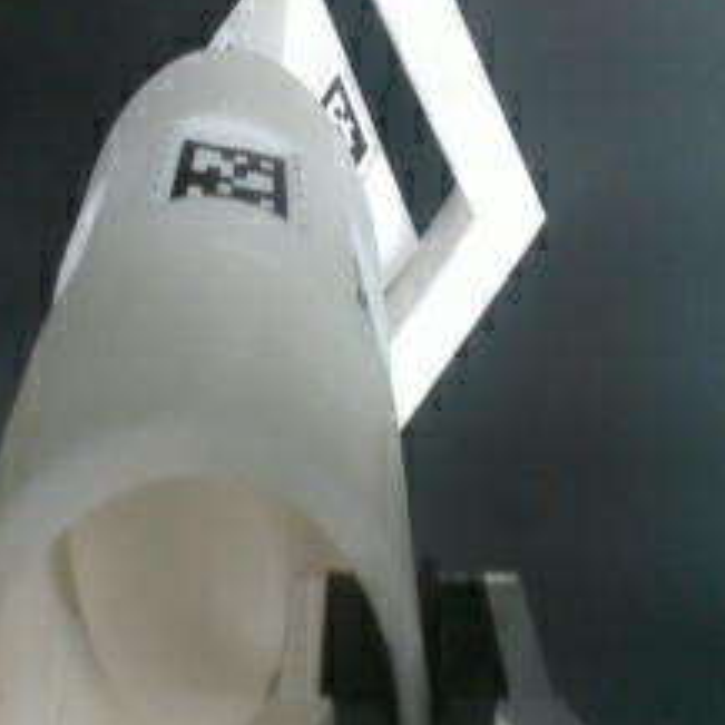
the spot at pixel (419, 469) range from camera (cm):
26
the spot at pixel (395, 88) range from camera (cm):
22
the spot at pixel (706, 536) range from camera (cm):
28
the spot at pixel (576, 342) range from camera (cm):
25
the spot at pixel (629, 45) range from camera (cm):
22
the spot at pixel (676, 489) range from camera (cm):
27
